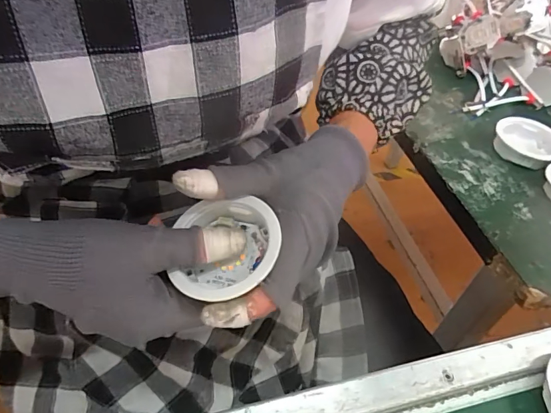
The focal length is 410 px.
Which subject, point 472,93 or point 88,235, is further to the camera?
point 472,93

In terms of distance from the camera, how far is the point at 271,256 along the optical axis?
0.239 m

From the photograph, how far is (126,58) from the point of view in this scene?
21.0 cm

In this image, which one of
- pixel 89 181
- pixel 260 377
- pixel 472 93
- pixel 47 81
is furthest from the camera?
pixel 472 93

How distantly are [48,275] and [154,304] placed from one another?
0.186ft

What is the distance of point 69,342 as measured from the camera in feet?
1.238

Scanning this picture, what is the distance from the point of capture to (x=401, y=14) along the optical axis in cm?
34.6

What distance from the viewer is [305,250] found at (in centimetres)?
24.8

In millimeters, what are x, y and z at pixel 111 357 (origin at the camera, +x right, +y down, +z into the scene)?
(-151, 139, 375)

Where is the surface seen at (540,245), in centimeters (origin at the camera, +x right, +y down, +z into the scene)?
(24.6, 3.6, 38.9)

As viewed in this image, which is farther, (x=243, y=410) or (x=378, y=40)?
(x=378, y=40)

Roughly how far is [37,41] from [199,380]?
0.932 feet

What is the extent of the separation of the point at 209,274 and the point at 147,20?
14.8cm

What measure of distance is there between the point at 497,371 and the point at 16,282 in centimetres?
29.1

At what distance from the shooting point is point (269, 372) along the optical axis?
0.421 m

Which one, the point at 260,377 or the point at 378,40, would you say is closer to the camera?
the point at 378,40

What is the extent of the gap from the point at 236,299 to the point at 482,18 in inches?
20.57

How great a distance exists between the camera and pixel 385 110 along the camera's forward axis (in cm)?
33.1

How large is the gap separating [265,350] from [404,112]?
266 mm

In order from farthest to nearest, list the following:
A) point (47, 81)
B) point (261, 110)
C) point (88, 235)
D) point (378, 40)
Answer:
1. point (378, 40)
2. point (261, 110)
3. point (88, 235)
4. point (47, 81)

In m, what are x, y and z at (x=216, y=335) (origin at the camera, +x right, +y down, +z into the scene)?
(-0.054, 0.117, 0.372)

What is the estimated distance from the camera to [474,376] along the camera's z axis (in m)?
0.263

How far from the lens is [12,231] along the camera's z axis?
0.214m
